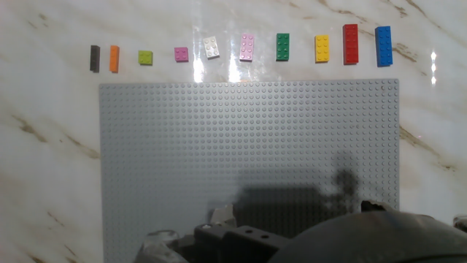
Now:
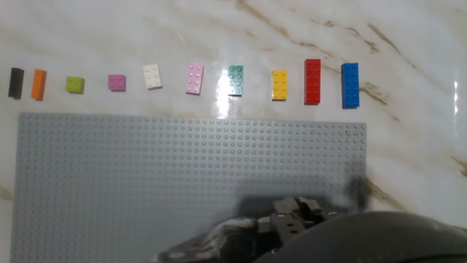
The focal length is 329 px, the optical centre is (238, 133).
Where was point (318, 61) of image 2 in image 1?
[355, 25]
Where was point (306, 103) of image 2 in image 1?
[345, 63]
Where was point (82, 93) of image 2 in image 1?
[151, 64]
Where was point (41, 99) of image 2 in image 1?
[116, 72]
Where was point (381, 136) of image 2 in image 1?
[411, 89]
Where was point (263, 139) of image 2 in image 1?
[308, 97]
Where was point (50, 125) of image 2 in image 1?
[127, 93]
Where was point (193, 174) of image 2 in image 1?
[250, 129]
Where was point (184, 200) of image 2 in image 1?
[244, 152]
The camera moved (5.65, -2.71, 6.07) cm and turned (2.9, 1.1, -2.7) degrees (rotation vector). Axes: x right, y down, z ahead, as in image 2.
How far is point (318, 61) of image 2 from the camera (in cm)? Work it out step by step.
Match in image 1: (355, 25)
Lens distortion: small
Corrected for the turn = (355, 25) rotated by (-2.9, -1.1, 2.7) degrees = (351, 49)
Shift in x = 351 - 318 = 33 px
Pixels from centre = 351 - 238 = 113 px
Depth = (focal length * move right - pixels from centre * move ahead) / shift = (329 * 5.65 - 113 * 6.07) / 33 = (1858.85 - 685.91) / 33 = 1172.94 / 33 = 35.5 cm
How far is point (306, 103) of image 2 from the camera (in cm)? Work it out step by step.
Match in image 1: (345, 63)
Lens distortion: small
Corrected for the turn = (345, 63) rotated by (-2.9, -1.1, 2.7) degrees = (340, 85)
Shift in x = 340 - 306 = 34 px
Pixels from centre = 340 - 238 = 102 px
Depth = (focal length * move right - pixels from centre * move ahead) / shift = (329 * 5.65 - 102 * 6.07) / 34 = (1858.85 - 619.14) / 34 = 1239.71 / 34 = 36.5 cm
